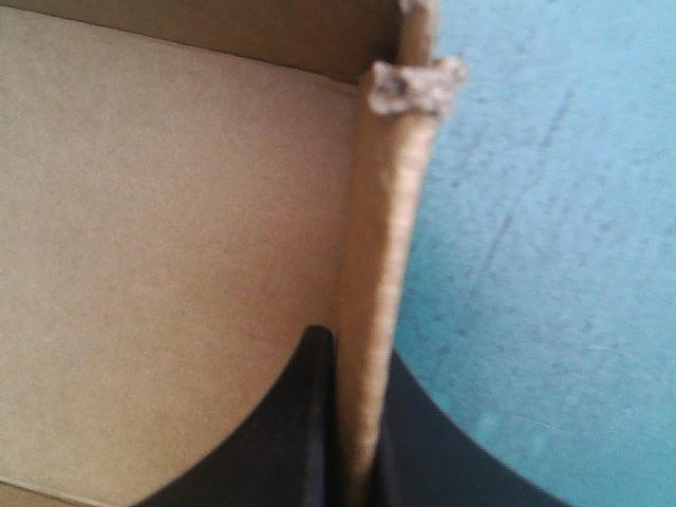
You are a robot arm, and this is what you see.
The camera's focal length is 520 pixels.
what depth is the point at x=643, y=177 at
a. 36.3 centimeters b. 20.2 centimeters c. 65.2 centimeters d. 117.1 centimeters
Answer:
b
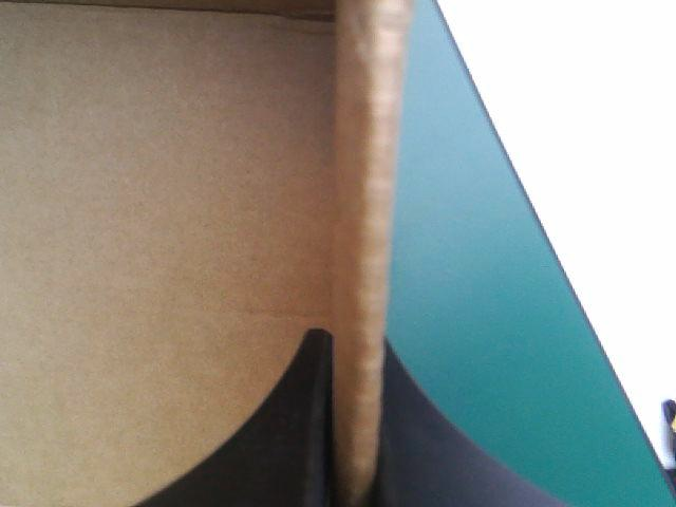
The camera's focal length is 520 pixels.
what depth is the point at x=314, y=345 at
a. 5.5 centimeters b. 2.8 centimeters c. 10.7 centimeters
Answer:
c
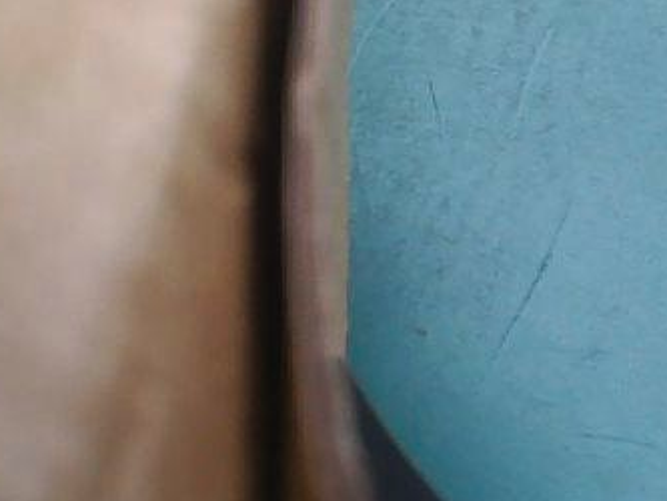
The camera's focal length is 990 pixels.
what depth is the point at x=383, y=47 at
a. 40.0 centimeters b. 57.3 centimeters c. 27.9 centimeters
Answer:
c
